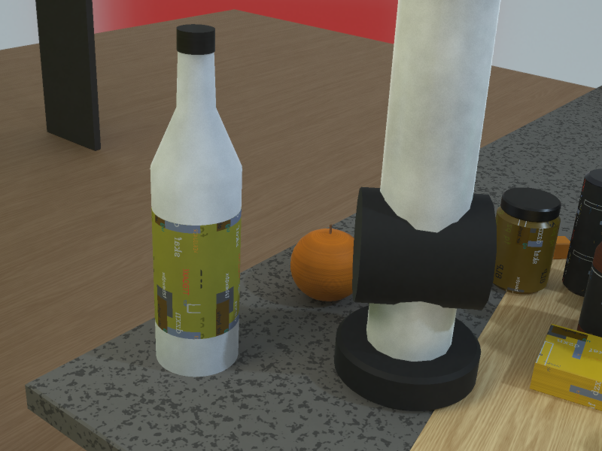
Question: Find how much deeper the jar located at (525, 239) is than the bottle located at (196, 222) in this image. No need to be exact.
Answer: 0.19 metres.

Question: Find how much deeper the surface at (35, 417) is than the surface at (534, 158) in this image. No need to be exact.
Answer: 0.74 metres.

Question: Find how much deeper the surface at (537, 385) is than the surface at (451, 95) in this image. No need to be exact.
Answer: 0.12 metres.

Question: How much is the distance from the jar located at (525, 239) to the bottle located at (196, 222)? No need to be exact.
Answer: 0.37 metres.

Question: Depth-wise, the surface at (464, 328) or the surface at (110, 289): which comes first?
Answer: The surface at (464, 328).

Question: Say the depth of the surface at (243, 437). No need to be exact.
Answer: 0.66 metres.

